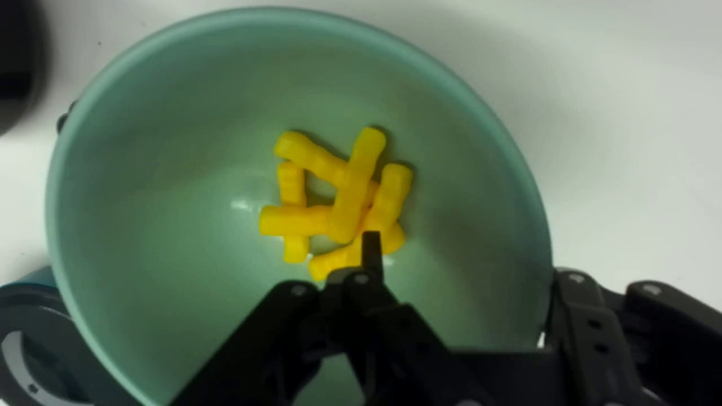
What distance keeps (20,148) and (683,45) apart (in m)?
0.341

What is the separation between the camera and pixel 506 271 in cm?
15.1

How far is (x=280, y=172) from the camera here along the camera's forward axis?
7.77 inches

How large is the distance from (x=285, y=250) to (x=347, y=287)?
0.099m

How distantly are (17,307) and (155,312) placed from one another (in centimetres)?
10.7

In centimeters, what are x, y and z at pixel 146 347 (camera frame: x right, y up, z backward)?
(-9.2, -6.1, -17.6)

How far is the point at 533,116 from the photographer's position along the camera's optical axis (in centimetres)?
19.7

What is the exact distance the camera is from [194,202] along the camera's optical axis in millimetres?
200

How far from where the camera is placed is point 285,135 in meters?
0.188

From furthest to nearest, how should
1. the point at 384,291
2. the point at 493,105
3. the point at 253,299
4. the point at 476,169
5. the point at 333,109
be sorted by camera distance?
the point at 253,299 > the point at 493,105 > the point at 333,109 > the point at 476,169 > the point at 384,291

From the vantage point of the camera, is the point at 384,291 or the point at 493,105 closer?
the point at 384,291

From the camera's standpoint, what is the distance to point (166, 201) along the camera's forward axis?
0.187 meters

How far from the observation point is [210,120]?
0.169 metres

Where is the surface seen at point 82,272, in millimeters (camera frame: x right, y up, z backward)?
(-107, -26, -158)

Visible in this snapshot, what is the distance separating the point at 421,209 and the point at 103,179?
0.435 feet

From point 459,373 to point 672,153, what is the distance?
0.183m

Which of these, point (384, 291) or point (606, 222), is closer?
point (384, 291)

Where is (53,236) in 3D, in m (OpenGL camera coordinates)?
(-0.109, -0.011, -0.146)

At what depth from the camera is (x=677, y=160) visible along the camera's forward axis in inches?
7.76

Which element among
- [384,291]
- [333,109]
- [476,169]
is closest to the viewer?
[384,291]

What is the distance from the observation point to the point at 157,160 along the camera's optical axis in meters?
0.170

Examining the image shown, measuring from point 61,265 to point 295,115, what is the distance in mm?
105

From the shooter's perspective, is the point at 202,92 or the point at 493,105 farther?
the point at 493,105
